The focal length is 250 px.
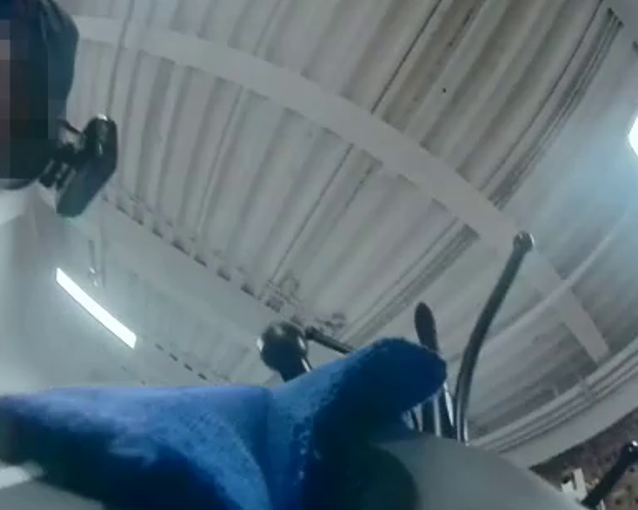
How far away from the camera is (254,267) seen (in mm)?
1976

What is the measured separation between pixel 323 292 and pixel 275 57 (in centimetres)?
162.9

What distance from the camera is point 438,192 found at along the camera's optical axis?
127.7 centimetres

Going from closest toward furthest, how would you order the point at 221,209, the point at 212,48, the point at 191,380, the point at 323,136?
the point at 212,48 → the point at 323,136 → the point at 221,209 → the point at 191,380

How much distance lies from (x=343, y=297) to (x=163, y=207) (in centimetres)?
169.5

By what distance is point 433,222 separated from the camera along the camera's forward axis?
5.071 feet

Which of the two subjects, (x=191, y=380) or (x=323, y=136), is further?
(x=191, y=380)

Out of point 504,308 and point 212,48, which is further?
point 504,308

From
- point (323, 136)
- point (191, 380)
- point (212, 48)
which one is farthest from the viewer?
point (191, 380)

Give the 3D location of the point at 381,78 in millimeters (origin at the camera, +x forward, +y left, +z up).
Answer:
(1239, -371, 957)

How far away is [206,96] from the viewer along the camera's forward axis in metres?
1.41

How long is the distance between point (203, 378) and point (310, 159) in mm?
3176

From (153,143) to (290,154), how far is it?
113.4 centimetres

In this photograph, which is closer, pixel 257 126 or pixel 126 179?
pixel 257 126

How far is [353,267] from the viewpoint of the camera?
1798mm

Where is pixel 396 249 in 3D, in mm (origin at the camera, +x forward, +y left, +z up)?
(1675, -518, 41)

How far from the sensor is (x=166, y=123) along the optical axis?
1.53 m

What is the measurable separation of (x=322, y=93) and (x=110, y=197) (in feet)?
7.36

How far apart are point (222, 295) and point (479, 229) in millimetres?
1880

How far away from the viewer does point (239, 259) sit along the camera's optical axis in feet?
6.45

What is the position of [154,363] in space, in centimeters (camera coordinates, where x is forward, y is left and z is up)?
(303.8, 242.7, -163.8)

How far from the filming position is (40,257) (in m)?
2.06

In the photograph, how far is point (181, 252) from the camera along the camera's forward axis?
2.04 meters
